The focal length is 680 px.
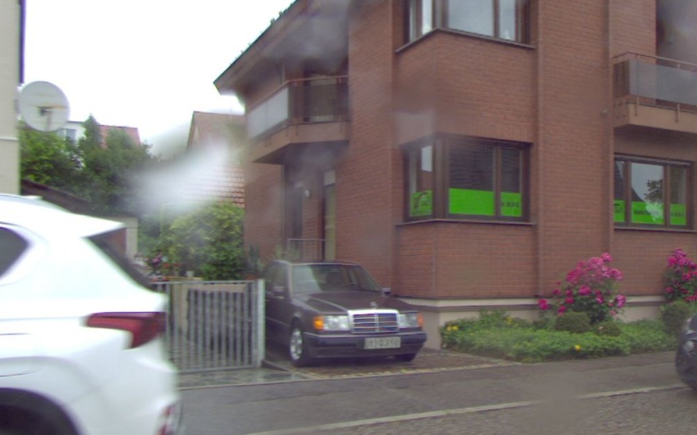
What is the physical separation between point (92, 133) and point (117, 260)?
22.0 meters

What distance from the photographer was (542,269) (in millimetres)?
11933

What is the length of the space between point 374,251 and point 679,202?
21.4 feet

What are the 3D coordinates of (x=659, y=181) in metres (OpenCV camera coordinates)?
(6.35, -0.72, 13.61)

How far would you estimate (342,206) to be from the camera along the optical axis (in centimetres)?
1438

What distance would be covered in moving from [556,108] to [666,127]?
8.38 feet

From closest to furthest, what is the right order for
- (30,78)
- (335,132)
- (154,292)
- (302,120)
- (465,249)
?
(154,292) < (30,78) < (465,249) < (335,132) < (302,120)

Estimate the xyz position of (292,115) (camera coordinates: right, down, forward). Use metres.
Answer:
(-1.16, -2.06, 14.69)

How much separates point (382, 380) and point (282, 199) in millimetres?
9794

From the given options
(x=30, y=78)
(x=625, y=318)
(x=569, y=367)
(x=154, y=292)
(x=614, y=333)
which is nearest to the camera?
(x=154, y=292)

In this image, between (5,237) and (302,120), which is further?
(302,120)

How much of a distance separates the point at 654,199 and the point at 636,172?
5.43 feet

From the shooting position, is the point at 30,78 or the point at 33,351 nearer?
the point at 33,351

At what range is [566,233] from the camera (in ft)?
40.2

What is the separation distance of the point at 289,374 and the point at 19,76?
488 centimetres

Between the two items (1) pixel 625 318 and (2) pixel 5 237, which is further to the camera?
(1) pixel 625 318

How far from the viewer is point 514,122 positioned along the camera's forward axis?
38.7 feet

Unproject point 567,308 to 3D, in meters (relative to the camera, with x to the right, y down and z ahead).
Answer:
(3.48, 1.38, 10.55)

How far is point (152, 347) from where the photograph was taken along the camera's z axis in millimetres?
3372

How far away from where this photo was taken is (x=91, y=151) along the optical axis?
75.4ft

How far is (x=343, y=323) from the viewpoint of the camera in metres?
8.74

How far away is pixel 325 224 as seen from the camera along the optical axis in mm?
15837

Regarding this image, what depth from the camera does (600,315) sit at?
11.0m
